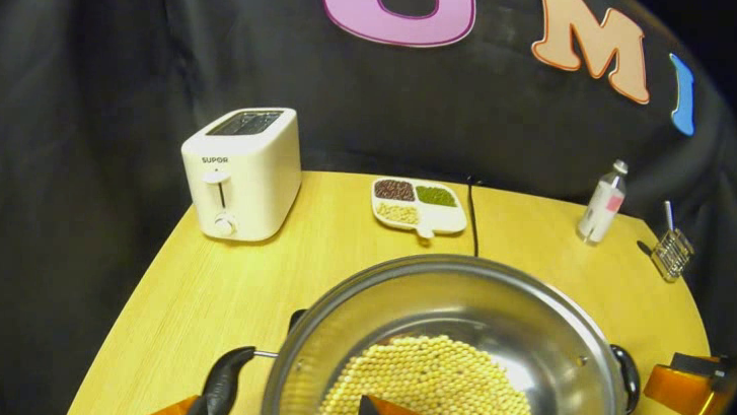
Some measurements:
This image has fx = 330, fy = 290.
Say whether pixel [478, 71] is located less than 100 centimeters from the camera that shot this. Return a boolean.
true

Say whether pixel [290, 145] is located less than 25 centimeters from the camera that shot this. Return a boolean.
false

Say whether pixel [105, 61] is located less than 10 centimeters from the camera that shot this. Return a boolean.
false

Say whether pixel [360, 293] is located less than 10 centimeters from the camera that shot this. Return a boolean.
false

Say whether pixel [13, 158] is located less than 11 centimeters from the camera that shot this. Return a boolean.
false

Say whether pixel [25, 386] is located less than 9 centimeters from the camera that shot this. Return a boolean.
false

